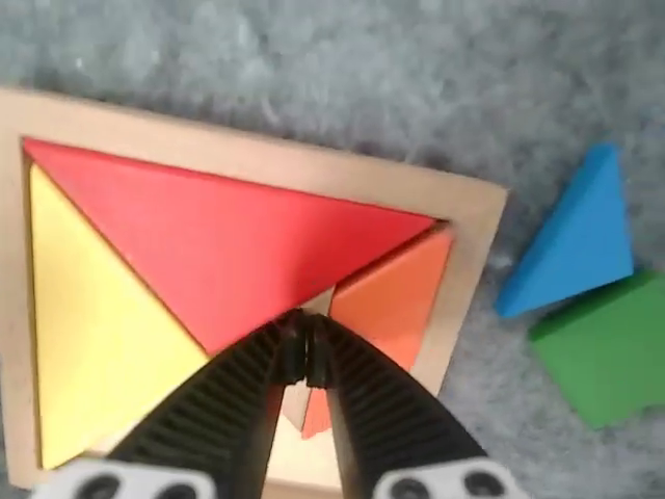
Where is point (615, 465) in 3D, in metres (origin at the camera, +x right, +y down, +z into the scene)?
(0.091, 0.070, 0.148)

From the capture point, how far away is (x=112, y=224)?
4.60 inches

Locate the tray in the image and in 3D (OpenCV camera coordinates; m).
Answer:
(468, 261), at (0.035, 0.004, 0.116)

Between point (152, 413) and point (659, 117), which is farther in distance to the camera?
point (659, 117)

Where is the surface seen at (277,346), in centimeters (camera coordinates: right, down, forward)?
(-1.1, 2.3, 10.7)

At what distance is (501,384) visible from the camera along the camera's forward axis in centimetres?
13.8

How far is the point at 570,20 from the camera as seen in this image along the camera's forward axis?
10.2cm

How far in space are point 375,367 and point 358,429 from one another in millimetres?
18

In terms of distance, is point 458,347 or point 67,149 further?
point 458,347

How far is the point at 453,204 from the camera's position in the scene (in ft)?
0.36

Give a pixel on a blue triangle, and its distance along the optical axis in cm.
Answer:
(577,244), 11.3 cm

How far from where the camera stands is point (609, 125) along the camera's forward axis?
110mm

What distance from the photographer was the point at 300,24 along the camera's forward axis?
105 mm

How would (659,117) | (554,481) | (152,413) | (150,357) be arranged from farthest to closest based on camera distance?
(554,481), (150,357), (659,117), (152,413)

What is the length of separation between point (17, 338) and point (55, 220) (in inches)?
1.48

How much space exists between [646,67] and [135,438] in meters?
0.13

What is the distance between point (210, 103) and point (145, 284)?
50 millimetres

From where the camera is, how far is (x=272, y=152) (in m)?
0.11

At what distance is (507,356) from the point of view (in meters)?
0.14

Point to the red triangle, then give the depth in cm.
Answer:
(240, 251), 11.8 cm
